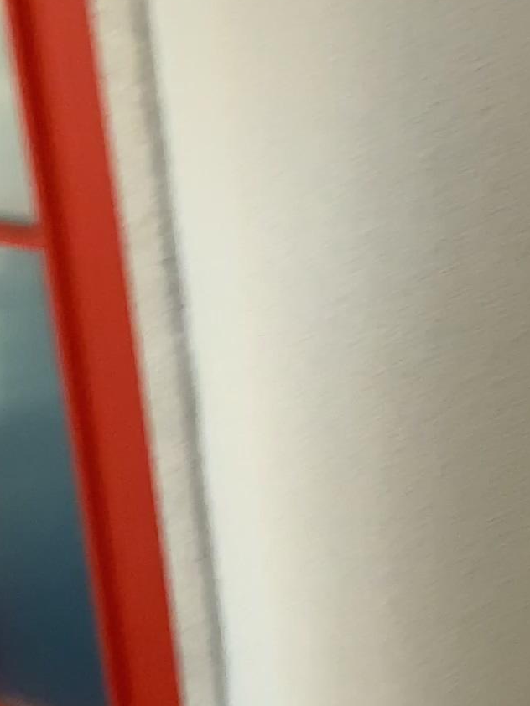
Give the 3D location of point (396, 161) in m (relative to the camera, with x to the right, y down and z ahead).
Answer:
(0.13, -0.19, 1.34)

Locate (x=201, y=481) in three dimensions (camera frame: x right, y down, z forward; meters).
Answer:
(-0.08, 0.16, 1.67)

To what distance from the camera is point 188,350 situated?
1.61m

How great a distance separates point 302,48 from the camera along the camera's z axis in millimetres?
1363

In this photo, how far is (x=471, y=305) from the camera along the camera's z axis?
134cm

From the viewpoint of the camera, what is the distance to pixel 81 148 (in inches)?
67.5

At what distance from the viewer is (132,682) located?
200cm

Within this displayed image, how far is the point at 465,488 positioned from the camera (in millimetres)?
1417

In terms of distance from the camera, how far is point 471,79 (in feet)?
4.10

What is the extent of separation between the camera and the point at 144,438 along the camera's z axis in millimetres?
1682

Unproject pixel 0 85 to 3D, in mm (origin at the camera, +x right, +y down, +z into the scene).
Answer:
(-643, -650, 3284)

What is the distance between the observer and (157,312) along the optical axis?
5.24ft
